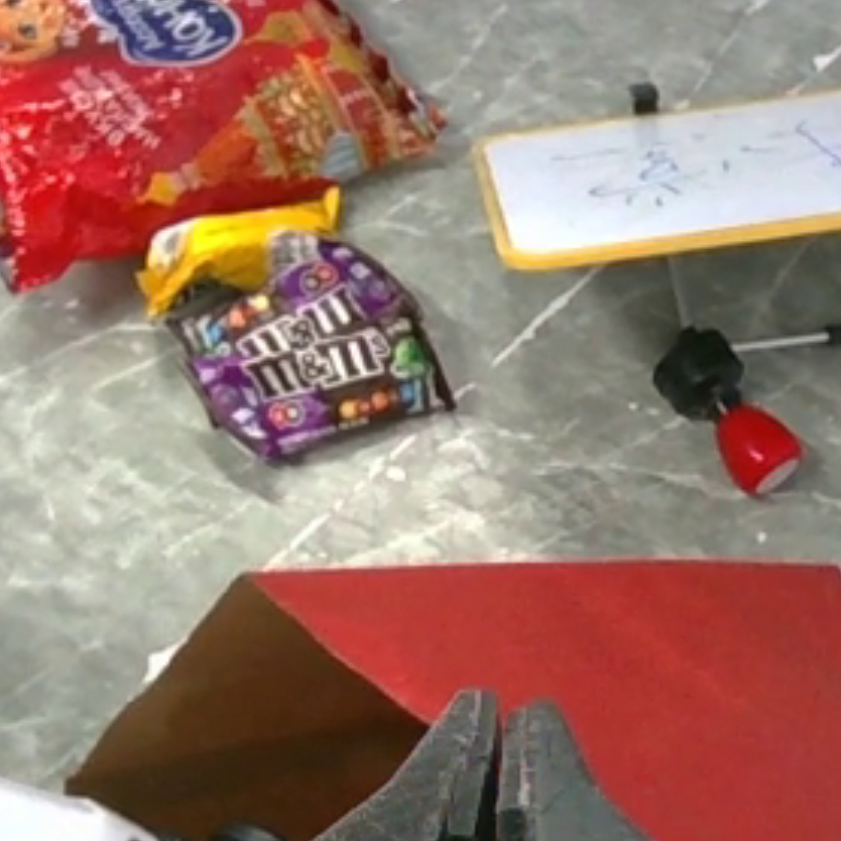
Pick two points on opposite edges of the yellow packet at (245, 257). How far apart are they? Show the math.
Actual span: about 3.6 cm
Edge pixels: (234, 217), (254, 290)
Apparent span = sqrt((254 - 234)^2 + (290 - 217)^2) = 76 px
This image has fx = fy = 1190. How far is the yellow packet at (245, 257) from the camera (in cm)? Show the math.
Distance from the camera = focal length * actual span / apparent span = 1190 * 3.6 / 76 = 56.4 cm
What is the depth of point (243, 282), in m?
0.595
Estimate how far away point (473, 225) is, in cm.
64.0
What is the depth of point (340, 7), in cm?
65.7
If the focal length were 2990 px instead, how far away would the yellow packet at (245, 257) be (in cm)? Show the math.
Distance from the camera = focal length * actual span / apparent span = 2990 * 3.6 / 76 = 141.6 cm
